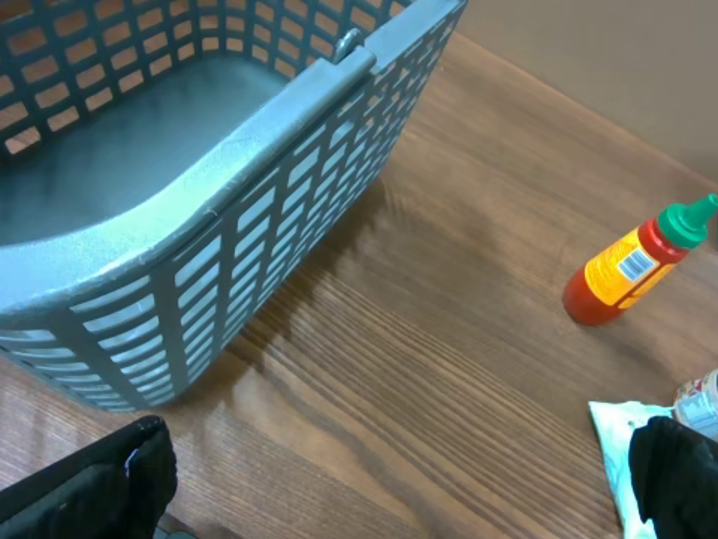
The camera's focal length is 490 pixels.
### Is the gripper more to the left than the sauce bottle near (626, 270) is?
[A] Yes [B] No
[A] Yes

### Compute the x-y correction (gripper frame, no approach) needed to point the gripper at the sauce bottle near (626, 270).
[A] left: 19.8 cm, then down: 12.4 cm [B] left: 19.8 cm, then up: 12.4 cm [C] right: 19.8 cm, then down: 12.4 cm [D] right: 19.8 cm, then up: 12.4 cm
[C] right: 19.8 cm, then down: 12.4 cm

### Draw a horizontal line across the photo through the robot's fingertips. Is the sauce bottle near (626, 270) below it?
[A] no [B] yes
[A] no

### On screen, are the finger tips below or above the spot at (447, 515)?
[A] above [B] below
[A] above

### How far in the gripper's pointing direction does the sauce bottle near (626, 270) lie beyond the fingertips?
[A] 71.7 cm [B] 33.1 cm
[B] 33.1 cm

